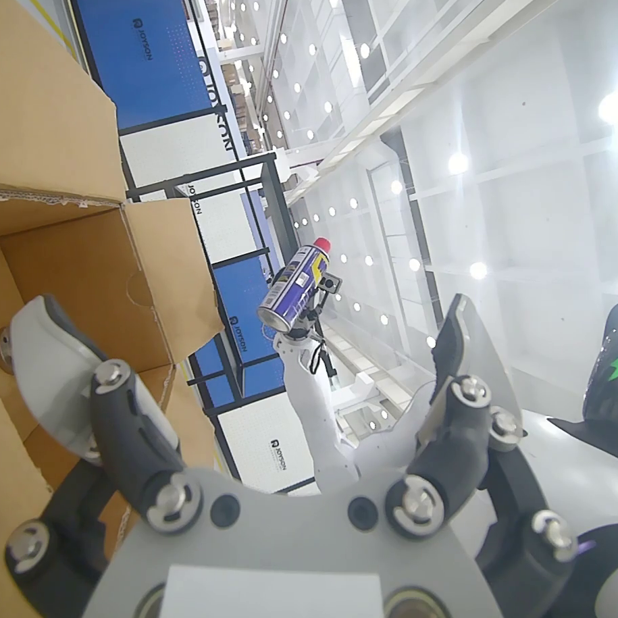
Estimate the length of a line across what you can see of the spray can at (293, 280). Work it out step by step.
Real size ~ 6.8 cm
Endpoints: (280, 272), (313, 292)
Size in pixels = sqrt((313 - 280)**2 + (292 - 272)**2) = 39 px
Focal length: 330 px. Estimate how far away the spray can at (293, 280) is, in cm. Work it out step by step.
Distance from the camera = focal length * real size / size in pixels = 330 * 6.8 / 39 = 57.5 cm
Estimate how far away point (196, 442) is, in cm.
39.2
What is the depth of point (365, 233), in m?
7.46
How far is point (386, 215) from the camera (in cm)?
683.0
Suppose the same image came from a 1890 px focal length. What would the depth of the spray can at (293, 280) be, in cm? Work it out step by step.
Distance from the camera = focal length * real size / size in pixels = 1890 * 6.8 / 39 = 329.5 cm
